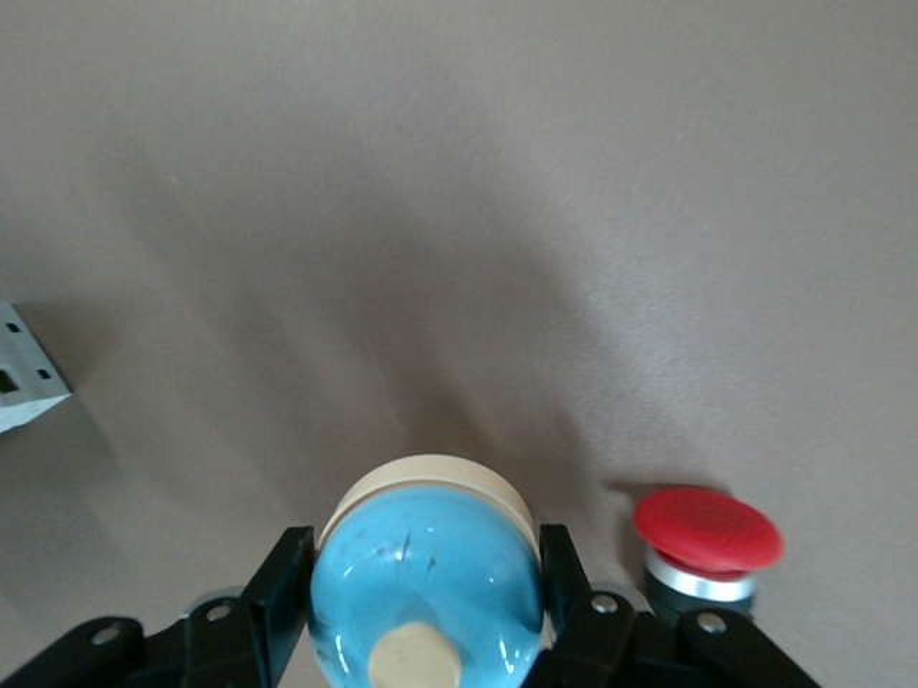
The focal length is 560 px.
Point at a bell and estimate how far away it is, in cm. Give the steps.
Location: (428, 532)
Edge pixels: (313, 571), (541, 571)
Apparent span = 541 - 313 = 228 px
Physical span ~ 5.5 cm
Distance from the camera = focal length * physical span / apparent span = 560 * 5.5 / 228 = 13.5 cm
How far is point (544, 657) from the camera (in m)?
0.089
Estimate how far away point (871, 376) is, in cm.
16.1
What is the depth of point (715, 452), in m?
0.167
